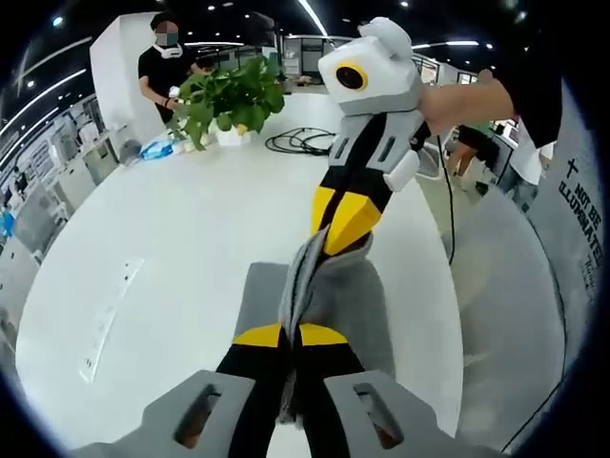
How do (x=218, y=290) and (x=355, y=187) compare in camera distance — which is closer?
(x=355, y=187)

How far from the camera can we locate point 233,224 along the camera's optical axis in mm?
366

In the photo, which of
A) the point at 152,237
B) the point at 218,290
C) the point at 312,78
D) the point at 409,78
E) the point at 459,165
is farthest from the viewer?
the point at 312,78

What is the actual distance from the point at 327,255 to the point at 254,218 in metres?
0.26

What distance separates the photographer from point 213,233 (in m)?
0.35

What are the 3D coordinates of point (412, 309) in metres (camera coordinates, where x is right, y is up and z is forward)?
(0.169, -0.114, 0.253)

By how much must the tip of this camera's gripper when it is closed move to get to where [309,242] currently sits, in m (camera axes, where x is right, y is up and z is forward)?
(0.010, 0.043, 0.019)

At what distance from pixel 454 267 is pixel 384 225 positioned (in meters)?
0.17

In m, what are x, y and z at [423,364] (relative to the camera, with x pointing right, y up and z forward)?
(0.170, -0.179, 0.193)

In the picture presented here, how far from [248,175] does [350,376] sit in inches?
19.41

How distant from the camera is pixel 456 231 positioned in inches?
13.18

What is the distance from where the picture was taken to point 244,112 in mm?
476

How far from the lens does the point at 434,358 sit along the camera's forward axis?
0.20 meters

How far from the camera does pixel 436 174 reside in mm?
1094

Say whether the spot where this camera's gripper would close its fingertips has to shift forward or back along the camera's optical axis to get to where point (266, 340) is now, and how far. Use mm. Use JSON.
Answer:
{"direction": "back", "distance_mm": 38}

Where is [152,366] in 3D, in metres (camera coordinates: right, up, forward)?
(-0.207, -0.189, 0.181)

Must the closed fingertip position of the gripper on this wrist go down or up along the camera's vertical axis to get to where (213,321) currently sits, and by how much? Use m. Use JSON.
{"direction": "down", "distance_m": 0.071}

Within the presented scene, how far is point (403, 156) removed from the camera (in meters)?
0.12

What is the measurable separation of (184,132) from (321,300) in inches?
24.39

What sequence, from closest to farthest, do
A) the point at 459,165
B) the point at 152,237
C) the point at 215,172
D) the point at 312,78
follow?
the point at 152,237, the point at 215,172, the point at 459,165, the point at 312,78

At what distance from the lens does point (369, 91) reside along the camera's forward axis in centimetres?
12.3

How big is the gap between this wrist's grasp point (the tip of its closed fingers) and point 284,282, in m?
0.15

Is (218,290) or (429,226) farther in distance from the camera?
(429,226)

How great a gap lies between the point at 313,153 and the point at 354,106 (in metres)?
0.43

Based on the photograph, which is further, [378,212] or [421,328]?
[421,328]

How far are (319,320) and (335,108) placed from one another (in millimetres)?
1165

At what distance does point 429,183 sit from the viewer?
1.95 meters
